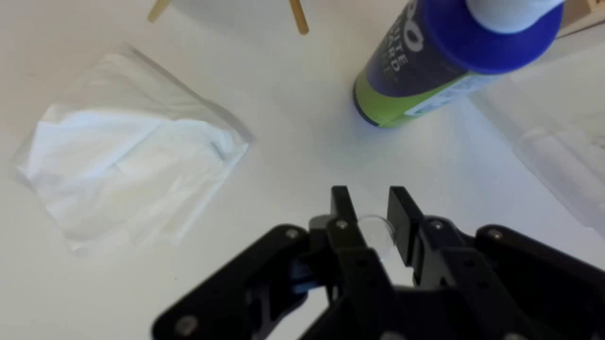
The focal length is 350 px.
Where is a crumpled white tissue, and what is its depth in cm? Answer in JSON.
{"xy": [137, 160], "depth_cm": 24.0}
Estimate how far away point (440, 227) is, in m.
0.125
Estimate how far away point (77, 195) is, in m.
0.239
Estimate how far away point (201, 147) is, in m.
0.244
